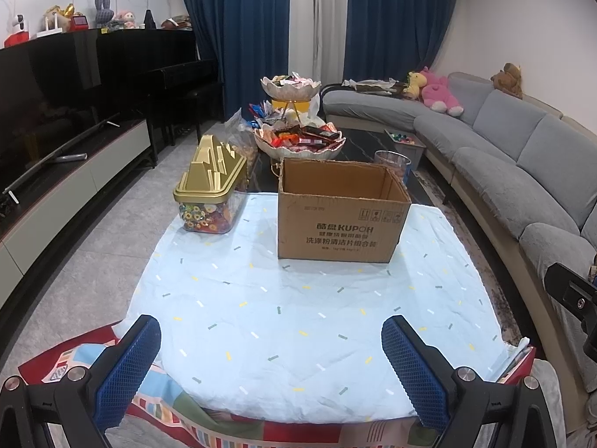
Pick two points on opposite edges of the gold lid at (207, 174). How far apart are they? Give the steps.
Actual size: about 10.2 cm
Edges: (189, 165), (232, 188)
Size in pixels = sqrt((232 - 189)^2 + (188 - 165)^2) = 49 px
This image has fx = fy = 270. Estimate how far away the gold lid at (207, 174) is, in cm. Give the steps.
Distance from the camera = focal length * actual size / size in pixels = 270 * 10.2 / 49 = 56.2 cm
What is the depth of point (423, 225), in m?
0.609
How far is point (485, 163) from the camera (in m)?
0.992
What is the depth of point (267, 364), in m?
0.361
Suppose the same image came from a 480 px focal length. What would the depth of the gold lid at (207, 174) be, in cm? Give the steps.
Distance from the camera = focal length * actual size / size in pixels = 480 * 10.2 / 49 = 99.9 cm
